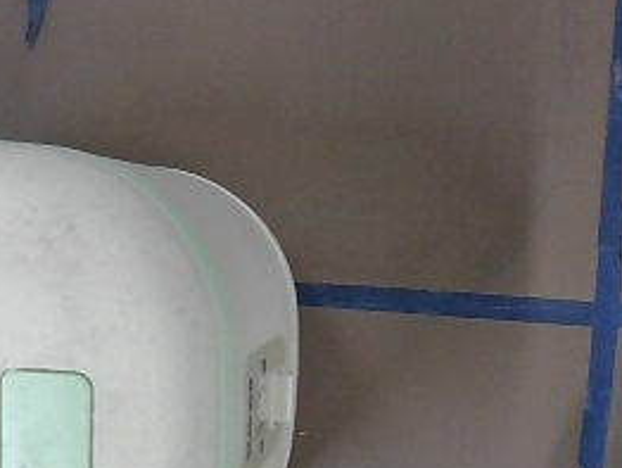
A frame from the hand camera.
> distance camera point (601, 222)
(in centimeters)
Roughly 43.9 cm.
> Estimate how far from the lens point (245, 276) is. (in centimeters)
About 36.1 cm from the camera.
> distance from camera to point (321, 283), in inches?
Estimated at 18.2 in.
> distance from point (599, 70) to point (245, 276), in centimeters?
Roughly 17.2 cm in a straight line.
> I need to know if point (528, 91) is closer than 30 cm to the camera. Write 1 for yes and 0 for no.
0
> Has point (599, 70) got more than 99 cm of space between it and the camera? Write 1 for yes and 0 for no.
0
